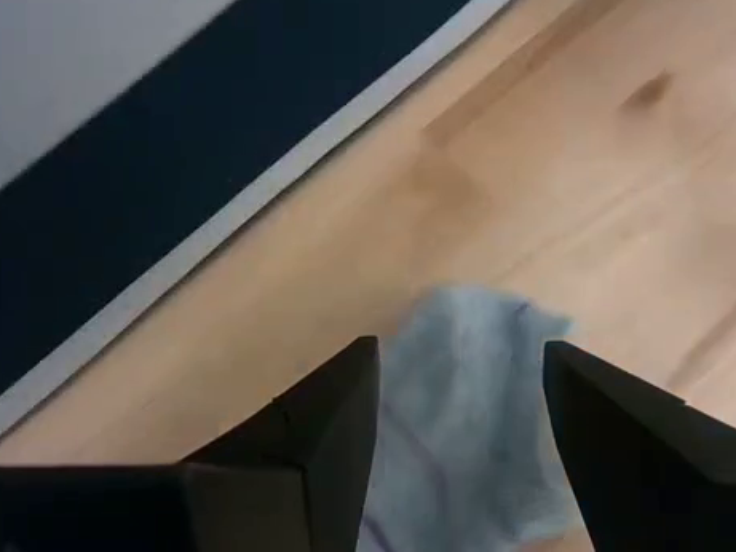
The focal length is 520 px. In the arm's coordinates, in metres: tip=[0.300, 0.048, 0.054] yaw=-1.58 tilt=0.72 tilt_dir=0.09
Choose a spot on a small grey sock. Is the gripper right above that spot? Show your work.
Small grey sock: pixel (462, 399)
Spot straight below the gripper: (463, 392)
Error right in the picture ≈ 0.000 m
Error up in the picture ≈ -0.002 m
Picture right, in the arm's axes = (cos(yaw), sin(yaw)) = (cos(-1.58), sin(-1.58)) = (-0.009, -1.000)
Picture up, in the arm's axes = (-sin(yaw), cos(yaw)) = (1.000, -0.009)
Move = error right * picture right + error up * picture up = 0.000 * (-0.009, -1.000) + (-0.002) * (1.000, -0.009) = (-0.002, 0.000) m
New position = tip + move = (0.300, 0.048) + (-0.002, 0.000) = (0.298, 0.048) m
Length of the move = sqrt((-0.002)^2 + 0.000^2) = 0.002 m
Lined up (within 0.02 m)? 0.002 < 0.02, so yes
